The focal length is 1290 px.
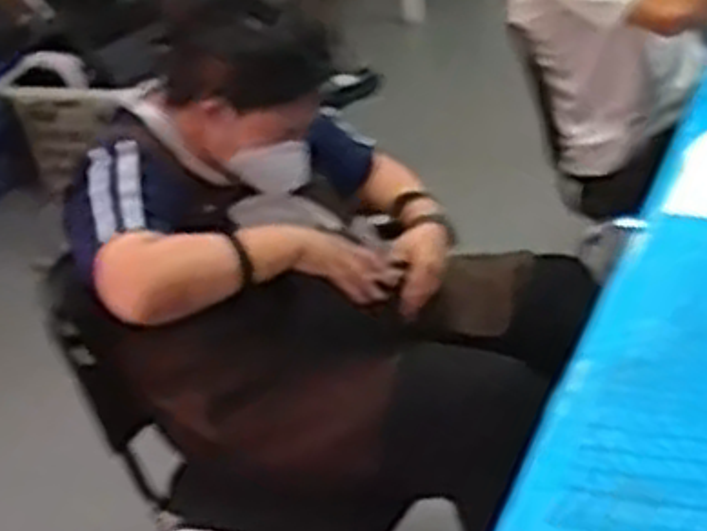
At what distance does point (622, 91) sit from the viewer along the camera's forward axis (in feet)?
8.200

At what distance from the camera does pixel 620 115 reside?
99.04 inches

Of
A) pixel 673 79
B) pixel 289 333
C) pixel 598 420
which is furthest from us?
pixel 673 79

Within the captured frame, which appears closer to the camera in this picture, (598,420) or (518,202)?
(598,420)

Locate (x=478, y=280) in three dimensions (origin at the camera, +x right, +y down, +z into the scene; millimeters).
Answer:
(195, 24, 1989)

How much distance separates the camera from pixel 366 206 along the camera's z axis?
2047 mm

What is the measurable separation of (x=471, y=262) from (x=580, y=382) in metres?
0.517

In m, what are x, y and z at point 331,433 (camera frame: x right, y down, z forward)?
(-0.031, 0.243, 1.857)

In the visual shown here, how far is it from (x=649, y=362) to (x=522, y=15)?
3.996 ft

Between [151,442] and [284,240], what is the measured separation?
45.4 centimetres

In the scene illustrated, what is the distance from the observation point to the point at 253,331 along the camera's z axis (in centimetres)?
186.9

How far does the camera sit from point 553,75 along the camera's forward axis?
2514mm

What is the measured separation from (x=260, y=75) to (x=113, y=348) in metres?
0.465

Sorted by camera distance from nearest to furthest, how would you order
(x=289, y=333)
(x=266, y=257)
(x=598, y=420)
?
(x=598, y=420) → (x=266, y=257) → (x=289, y=333)

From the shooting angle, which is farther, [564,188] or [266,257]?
[564,188]

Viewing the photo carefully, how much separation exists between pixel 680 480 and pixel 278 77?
0.794 metres

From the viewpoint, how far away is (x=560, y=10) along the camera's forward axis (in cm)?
248.2

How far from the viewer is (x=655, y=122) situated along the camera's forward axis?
8.254ft

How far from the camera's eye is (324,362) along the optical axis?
1842mm

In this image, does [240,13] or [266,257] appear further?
[240,13]

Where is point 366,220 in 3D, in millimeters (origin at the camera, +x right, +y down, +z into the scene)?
(21, -68, 2002)

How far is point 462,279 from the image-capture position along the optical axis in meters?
1.993

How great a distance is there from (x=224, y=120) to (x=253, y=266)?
0.719 feet
